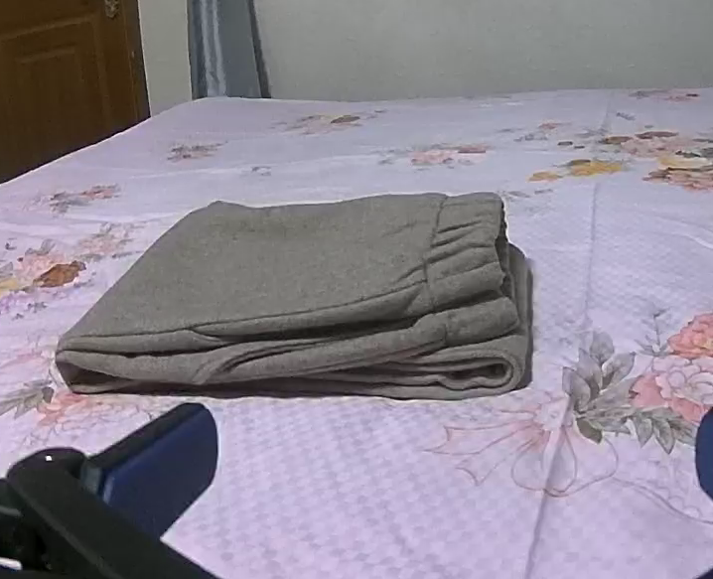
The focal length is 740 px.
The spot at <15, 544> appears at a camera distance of 8.8 centimeters.
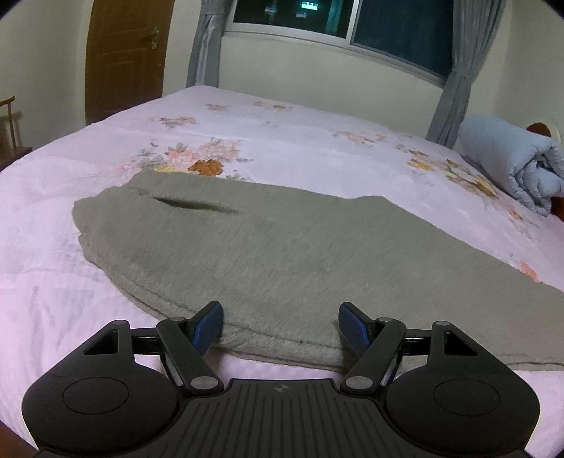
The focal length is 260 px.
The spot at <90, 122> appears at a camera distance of 158.1 centimeters.
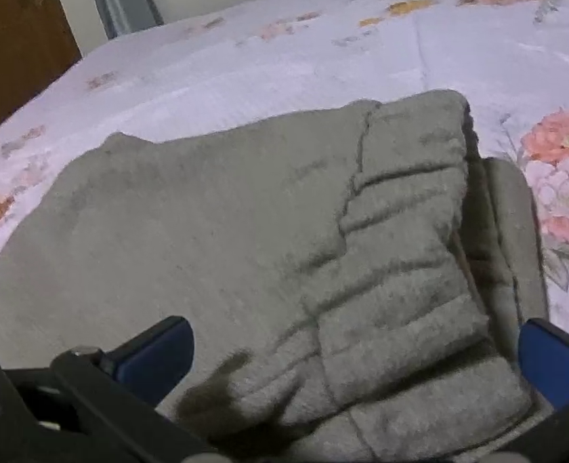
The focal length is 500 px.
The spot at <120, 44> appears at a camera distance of 131.9 centimeters.
